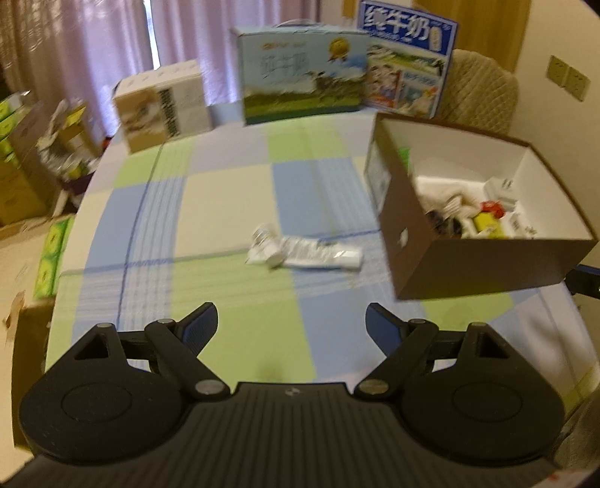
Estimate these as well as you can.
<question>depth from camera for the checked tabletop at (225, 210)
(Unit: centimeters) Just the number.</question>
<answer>40.0</answer>
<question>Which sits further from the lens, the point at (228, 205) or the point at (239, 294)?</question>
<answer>point at (228, 205)</answer>
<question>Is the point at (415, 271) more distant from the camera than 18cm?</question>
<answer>yes</answer>
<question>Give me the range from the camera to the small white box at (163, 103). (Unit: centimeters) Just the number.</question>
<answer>44.8</answer>
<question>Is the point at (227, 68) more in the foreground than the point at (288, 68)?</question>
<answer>no</answer>
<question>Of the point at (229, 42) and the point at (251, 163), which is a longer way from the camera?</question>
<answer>point at (229, 42)</answer>
